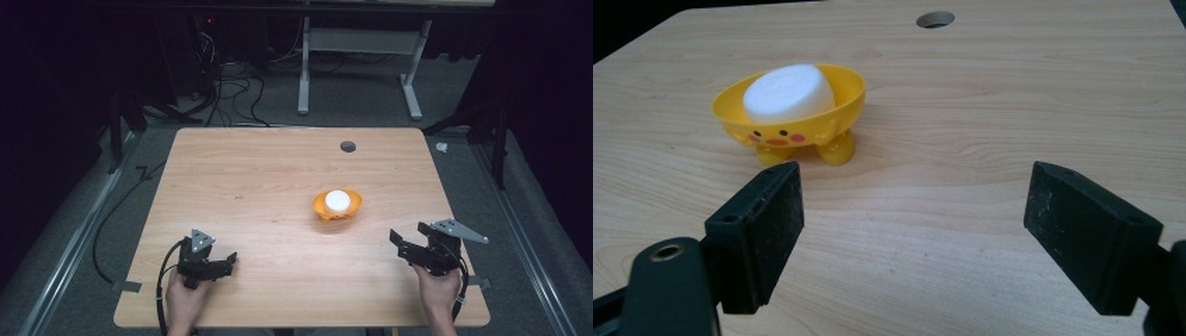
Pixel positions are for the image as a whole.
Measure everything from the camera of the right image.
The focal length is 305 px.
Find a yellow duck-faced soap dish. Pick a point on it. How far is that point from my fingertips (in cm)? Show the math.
Where the fingertips would meet: pixel (913, 185), depth ~ 11.2 cm
Yellow duck-faced soap dish: pixel (804, 115), depth ~ 21.3 cm
Ahead = object depth - fingertip depth = 21.3 - 11.2 = 10.1 cm
Right of the fingertips ~ -6.8 cm
Down from the fingertips ~ -4.3 cm
Distance = sqrt(ahead**2 + right**2 + down**2) = sqrt(10.1**2 + (-6.8)**2 + (-4.3)**2) = 12.9 cm
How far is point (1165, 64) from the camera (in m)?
0.26
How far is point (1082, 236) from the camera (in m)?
0.07
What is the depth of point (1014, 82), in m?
0.28
